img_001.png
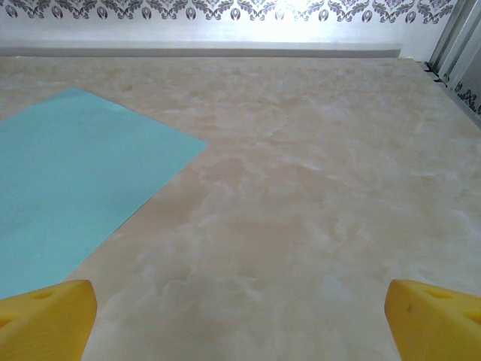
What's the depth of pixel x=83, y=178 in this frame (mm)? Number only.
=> 240
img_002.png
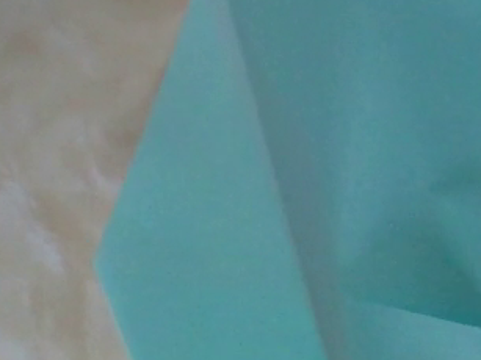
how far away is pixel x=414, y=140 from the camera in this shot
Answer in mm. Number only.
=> 128
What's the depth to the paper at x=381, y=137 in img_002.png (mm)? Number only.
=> 131
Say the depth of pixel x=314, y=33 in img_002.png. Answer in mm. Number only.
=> 142
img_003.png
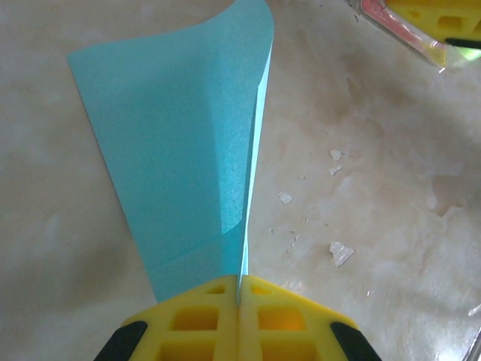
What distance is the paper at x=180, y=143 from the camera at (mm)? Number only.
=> 138
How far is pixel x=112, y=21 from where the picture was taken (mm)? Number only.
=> 141
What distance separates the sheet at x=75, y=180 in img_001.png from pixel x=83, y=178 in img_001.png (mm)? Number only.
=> 7
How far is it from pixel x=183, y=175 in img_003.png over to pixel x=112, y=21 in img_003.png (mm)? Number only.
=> 83
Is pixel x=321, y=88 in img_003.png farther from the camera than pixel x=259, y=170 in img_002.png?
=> Yes.
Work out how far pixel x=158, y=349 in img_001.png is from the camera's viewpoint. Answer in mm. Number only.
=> 155
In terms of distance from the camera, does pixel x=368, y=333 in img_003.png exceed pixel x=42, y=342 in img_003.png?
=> Yes.
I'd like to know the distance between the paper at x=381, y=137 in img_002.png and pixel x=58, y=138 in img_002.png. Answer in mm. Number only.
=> 92
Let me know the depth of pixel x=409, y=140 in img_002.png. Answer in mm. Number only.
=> 128
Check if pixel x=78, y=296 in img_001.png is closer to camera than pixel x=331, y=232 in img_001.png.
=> Yes.
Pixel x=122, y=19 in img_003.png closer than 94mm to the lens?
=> No.
